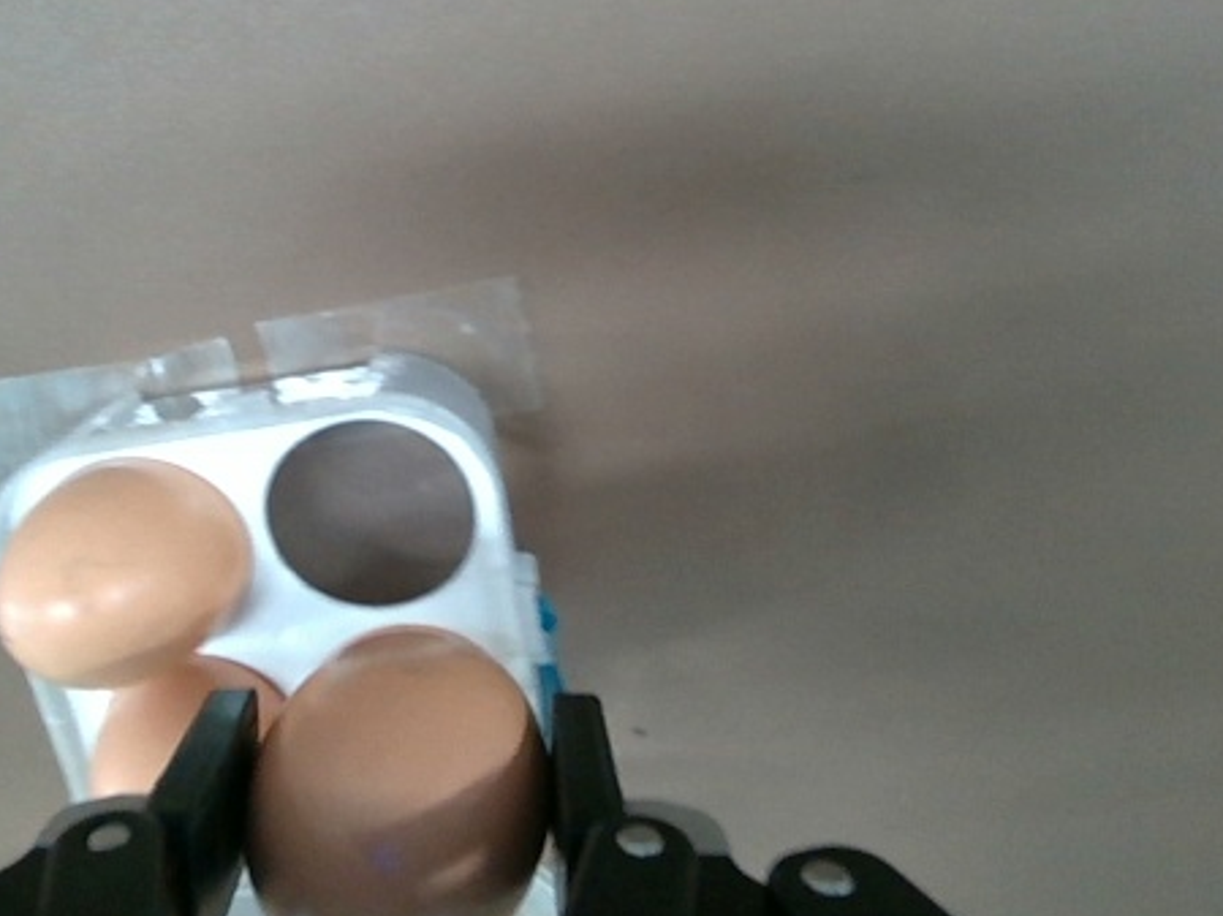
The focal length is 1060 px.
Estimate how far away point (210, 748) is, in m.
0.14
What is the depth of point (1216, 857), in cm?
27.1
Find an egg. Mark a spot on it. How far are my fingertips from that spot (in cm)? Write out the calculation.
Where the fingertips would meet: pixel (407, 751), depth ≈ 16.4 cm
Egg: pixel (123, 566), depth ≈ 18.6 cm
Forward = object depth - fingertip depth = 18.6 - 16.4 = 2.2 cm
Right of the fingertips ≈ -5.2 cm
Down from the fingertips ≈ -2.5 cm
Distance = √(forward² + right² + down²) = √(2.2² + (-5.2)² + (-2.5)²) = 6.2 cm
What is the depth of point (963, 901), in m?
0.28
